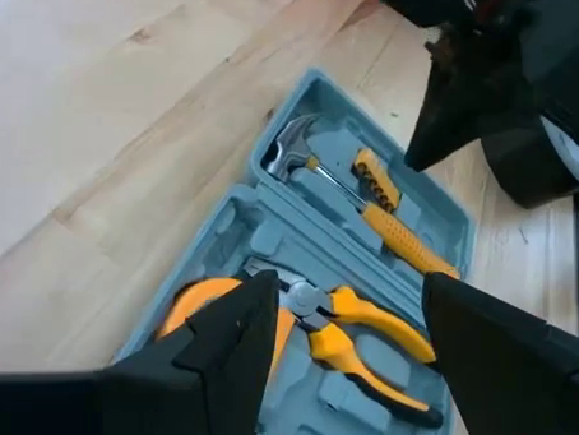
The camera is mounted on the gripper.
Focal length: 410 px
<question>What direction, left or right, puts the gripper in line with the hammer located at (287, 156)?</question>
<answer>left</answer>
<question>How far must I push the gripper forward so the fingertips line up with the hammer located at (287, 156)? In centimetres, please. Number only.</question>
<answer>16.7</answer>
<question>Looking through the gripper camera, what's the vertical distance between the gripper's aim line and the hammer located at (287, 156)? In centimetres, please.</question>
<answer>0.1 up</answer>
